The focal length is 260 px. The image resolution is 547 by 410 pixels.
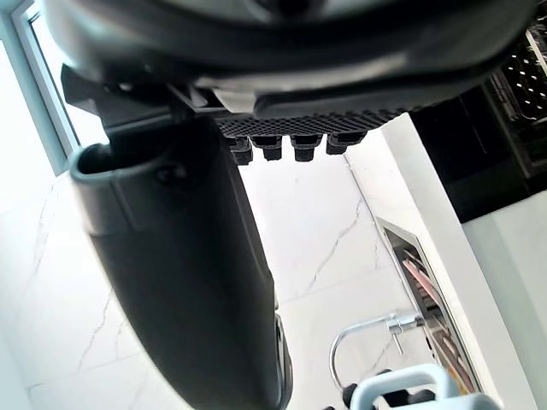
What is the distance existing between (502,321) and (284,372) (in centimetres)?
41.0

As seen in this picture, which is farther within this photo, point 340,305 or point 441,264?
point 340,305

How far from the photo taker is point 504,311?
1.226 ft

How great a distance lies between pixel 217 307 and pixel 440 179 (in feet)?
1.362

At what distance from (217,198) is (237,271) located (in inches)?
0.74

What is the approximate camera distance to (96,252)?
0.055 metres

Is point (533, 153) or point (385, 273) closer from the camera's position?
point (533, 153)

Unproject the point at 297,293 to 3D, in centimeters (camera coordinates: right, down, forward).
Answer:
(7.2, 31.1, 96.2)

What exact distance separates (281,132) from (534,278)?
47.4cm

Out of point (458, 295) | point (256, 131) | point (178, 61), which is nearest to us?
point (178, 61)

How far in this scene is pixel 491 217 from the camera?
374 millimetres

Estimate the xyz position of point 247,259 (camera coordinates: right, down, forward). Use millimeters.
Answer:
(-8, 13, 67)

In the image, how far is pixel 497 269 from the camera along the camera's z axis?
373mm

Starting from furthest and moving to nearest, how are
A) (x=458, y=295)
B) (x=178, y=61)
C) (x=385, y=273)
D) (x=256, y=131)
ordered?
(x=385, y=273), (x=458, y=295), (x=256, y=131), (x=178, y=61)

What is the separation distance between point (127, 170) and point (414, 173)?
0.371m

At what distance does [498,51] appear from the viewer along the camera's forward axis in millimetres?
48

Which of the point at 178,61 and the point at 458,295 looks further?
the point at 458,295

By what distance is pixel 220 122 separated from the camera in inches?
2.97

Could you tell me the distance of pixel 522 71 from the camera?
38.2cm

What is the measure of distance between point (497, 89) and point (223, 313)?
1.697ft

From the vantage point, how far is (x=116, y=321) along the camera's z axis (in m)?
1.241

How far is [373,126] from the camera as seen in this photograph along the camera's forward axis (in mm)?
80

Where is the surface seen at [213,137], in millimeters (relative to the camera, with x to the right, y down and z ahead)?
(-15, -17, 59)
